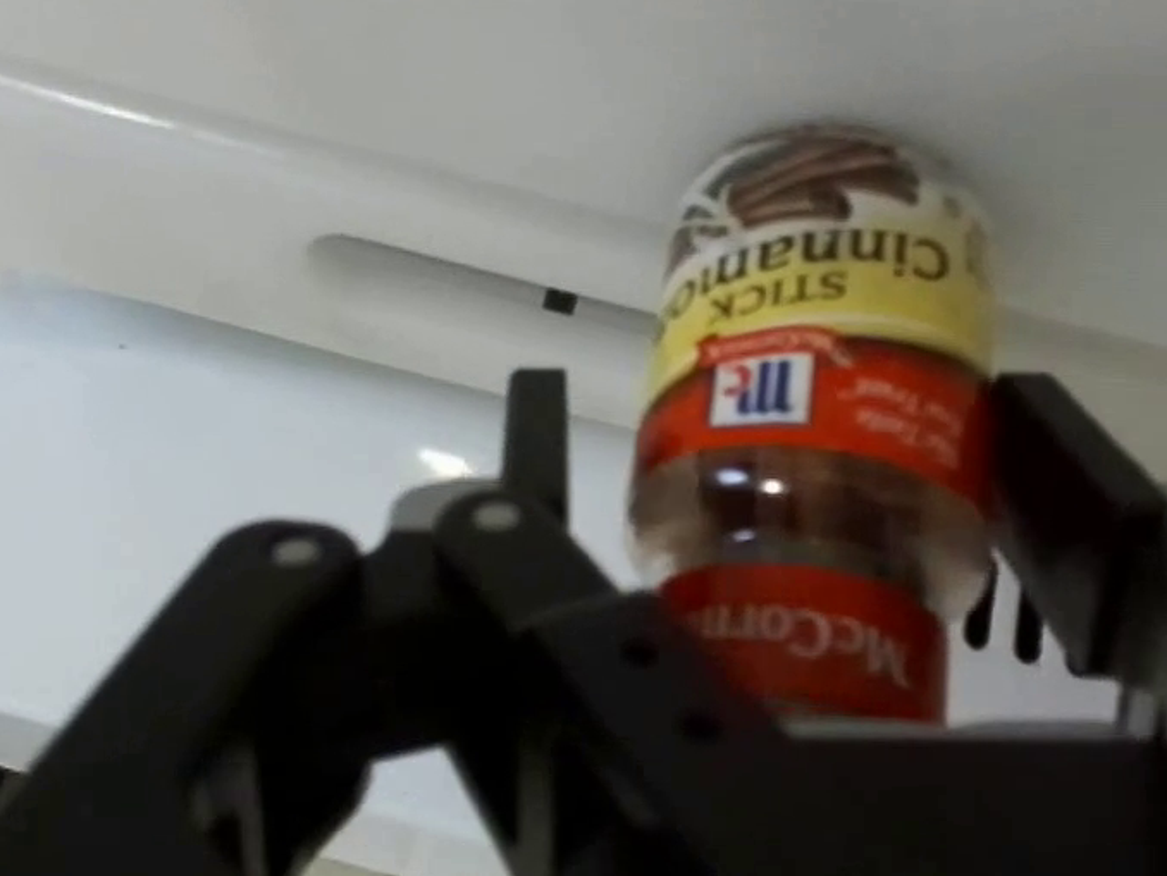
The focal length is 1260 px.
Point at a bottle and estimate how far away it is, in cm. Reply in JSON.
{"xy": [804, 512], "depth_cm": 13.8}
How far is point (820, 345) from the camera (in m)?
0.145
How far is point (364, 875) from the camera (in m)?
0.301
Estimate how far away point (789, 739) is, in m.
0.087
